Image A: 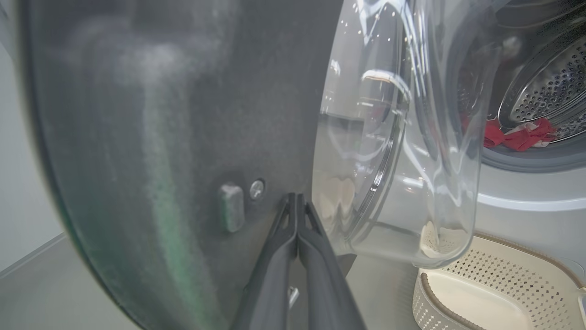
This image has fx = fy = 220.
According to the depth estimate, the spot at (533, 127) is forty-one centimetres from the camera.
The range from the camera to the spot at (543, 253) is forty-four centimetres.
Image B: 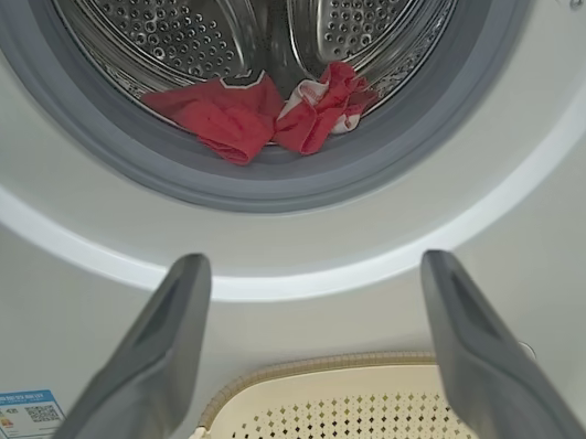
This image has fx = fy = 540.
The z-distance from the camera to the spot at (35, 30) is thirty-four centimetres.
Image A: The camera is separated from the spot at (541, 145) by forty-one centimetres.
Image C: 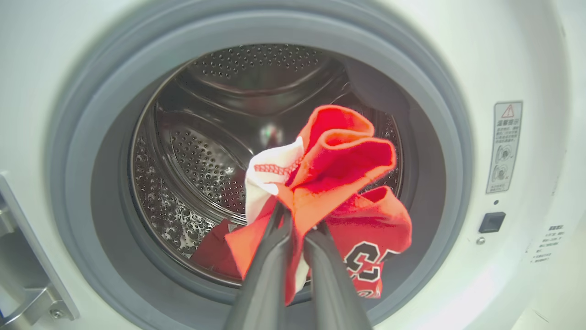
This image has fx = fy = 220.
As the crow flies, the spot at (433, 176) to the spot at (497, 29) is eleven centimetres.
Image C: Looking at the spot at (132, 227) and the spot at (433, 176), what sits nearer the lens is the spot at (433, 176).
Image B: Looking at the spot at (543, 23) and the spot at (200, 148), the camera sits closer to the spot at (543, 23).
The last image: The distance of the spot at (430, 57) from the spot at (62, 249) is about thirty-two centimetres.
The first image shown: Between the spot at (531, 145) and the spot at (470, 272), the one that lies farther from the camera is the spot at (470, 272).
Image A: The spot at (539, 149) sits forty centimetres from the camera.
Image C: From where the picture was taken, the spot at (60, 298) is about nineteen centimetres away.
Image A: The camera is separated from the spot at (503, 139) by forty-four centimetres.
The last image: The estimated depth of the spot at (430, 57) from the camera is fifteen centimetres.
